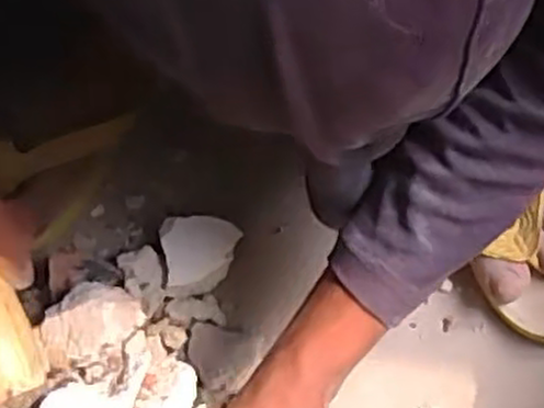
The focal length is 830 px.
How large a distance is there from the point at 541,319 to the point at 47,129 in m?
0.327

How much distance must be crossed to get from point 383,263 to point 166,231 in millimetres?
197

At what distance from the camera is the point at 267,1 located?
169 millimetres

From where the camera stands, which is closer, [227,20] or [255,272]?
[227,20]

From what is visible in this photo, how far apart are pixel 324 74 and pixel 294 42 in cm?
1.2

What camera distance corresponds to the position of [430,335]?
19.28 inches

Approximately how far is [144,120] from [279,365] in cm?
25.7

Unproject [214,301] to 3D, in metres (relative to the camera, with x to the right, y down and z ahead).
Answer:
(-0.035, 0.060, 0.519)

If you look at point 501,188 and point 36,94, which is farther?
point 36,94

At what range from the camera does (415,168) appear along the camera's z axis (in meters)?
0.362

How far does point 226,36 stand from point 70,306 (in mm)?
327

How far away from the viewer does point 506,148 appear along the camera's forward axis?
1.166 ft

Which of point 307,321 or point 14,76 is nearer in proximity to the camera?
point 307,321

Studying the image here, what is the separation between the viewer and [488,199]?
1.182 feet

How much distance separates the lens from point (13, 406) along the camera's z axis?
35.1 cm

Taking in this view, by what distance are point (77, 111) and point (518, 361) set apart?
0.319m

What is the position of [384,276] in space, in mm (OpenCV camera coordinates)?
(49, 32, 357)

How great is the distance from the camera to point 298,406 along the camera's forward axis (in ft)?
1.163

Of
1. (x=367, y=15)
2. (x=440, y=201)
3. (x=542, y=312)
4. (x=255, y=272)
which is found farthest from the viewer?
(x=255, y=272)

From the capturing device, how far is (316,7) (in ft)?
0.560

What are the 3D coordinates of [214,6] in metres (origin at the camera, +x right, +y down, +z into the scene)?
(-0.011, -0.041, 0.174)

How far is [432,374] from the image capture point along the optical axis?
18.90 inches

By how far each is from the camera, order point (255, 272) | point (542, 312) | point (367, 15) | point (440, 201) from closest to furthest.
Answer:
1. point (367, 15)
2. point (440, 201)
3. point (542, 312)
4. point (255, 272)
